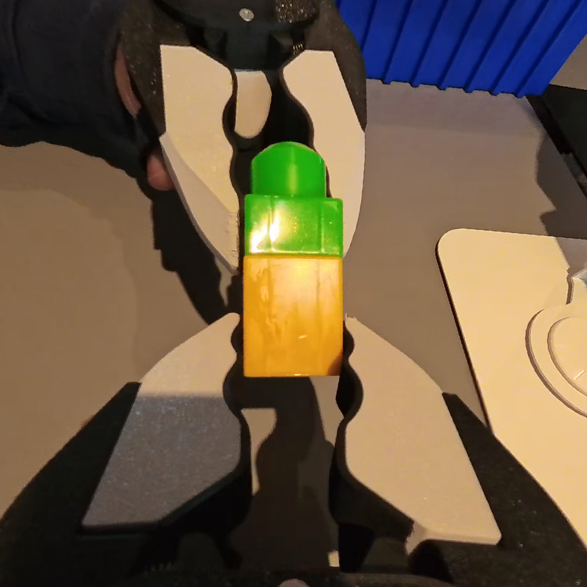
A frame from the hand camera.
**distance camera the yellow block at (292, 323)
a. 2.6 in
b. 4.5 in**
b

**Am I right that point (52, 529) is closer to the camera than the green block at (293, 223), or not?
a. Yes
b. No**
a

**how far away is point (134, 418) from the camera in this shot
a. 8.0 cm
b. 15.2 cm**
a

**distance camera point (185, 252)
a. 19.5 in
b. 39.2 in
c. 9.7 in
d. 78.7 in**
c

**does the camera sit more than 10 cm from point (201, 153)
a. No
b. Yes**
b

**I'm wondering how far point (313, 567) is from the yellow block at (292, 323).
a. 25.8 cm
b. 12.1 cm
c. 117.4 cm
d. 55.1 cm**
b

